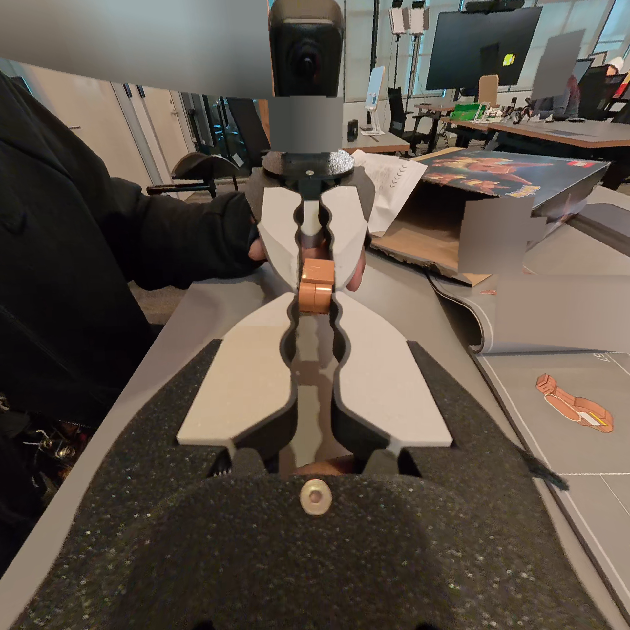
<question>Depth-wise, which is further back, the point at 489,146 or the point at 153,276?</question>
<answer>the point at 489,146</answer>
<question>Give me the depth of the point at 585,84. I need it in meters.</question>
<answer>3.06 meters</answer>
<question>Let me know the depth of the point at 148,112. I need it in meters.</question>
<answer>2.69 meters</answer>
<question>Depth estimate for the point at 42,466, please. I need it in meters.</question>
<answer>0.17 meters</answer>
